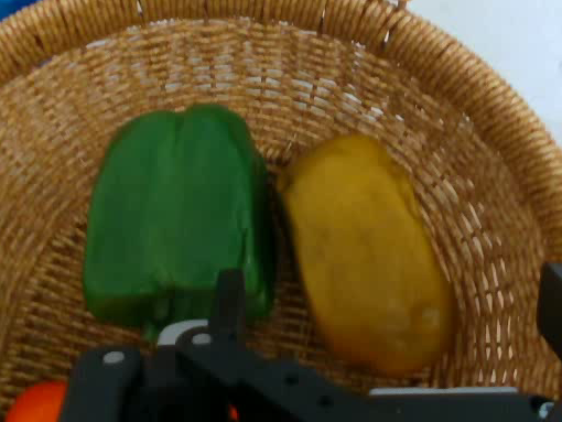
Query: what depth is pixel [396, 310] at
A rough figure will do. Say it as you would aloud.
Result: nine inches
Query: At what distance from the camera does the yellow pepper at [365, 249] appear? A rough figure will do. Say it as you would aloud.
Result: nine inches
Query: How far would I have to move to get from pixel [367, 56] to the green pepper at [175, 217] in a straight line? A rough figure will do. Say it as you would aloud.
Result: four inches
Query: What depth does the camera see pixel [284, 195] at? A rough figure will do. Say it as you would aloud.
Result: ten inches
Query: How much distance separates the camera from the green pepper at [175, 217]? A rough figure will do. Say it as you would aloud.
Result: nine inches
Query: Pixel [514, 63] closer than pixel [423, 193]?
Result: no
Query: Determine the distance from the yellow pepper at [365, 249] to pixel [396, 310]. A rough figure will do. Say it as you would aloud.
Result: one inch
